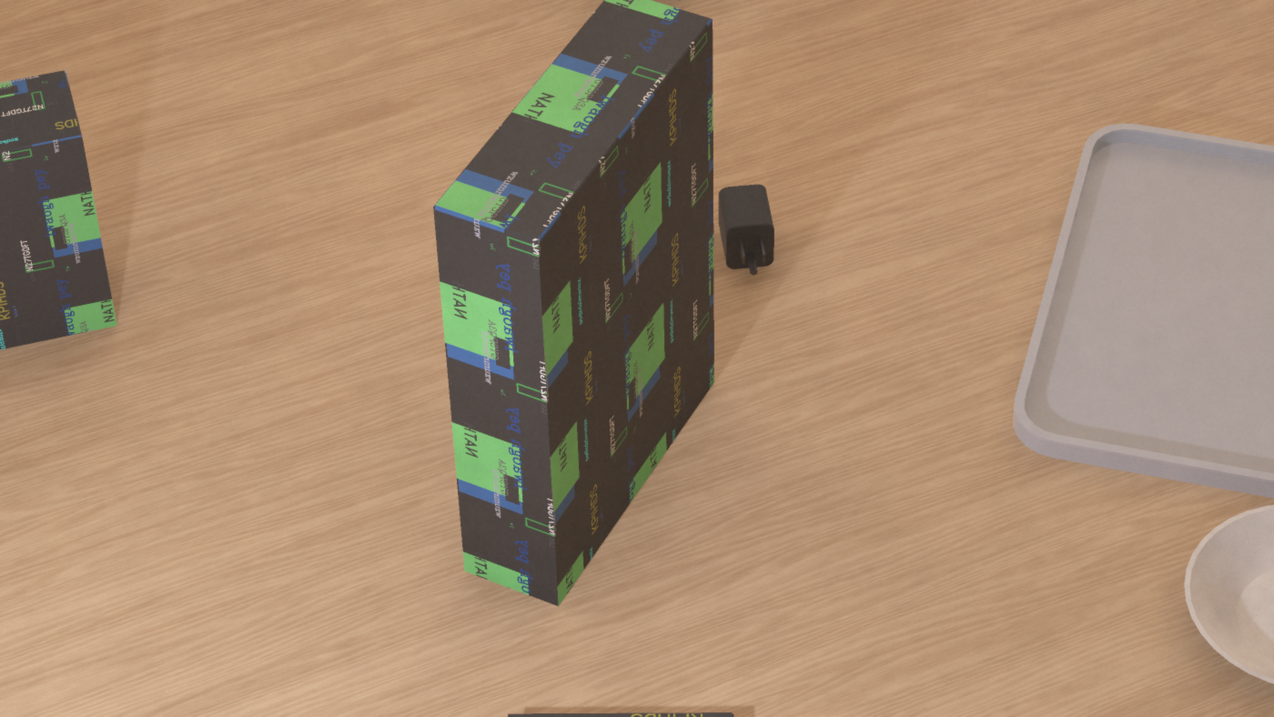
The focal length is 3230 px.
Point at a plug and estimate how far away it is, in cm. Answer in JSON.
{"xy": [746, 227], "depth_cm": 200.8}
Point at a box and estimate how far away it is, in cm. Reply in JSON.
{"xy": [580, 293], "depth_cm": 171.3}
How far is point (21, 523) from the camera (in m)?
1.889
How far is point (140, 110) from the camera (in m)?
2.156
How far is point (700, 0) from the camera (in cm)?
222.8
